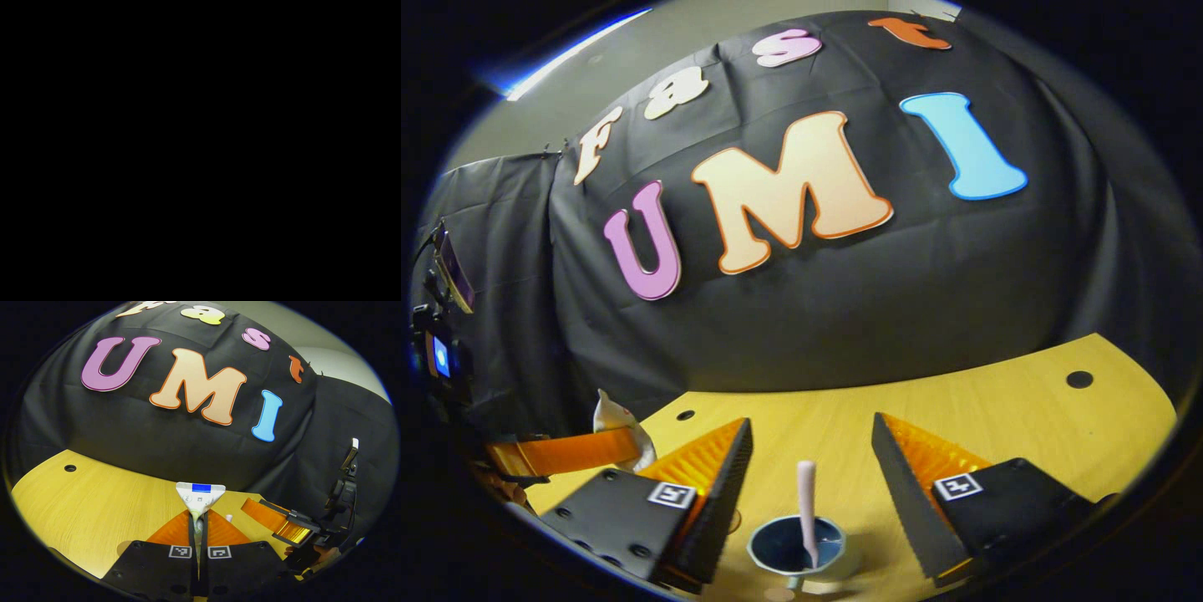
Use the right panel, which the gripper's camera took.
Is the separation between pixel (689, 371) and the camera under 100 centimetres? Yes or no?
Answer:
yes
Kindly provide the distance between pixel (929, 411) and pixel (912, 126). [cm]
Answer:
60.6 centimetres
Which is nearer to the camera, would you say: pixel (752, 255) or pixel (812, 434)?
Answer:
pixel (812, 434)
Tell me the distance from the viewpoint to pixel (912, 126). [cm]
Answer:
39.6 centimetres
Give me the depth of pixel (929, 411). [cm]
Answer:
36.4 centimetres
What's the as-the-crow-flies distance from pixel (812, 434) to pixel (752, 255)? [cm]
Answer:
41.2 centimetres
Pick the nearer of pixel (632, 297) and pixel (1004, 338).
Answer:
pixel (1004, 338)
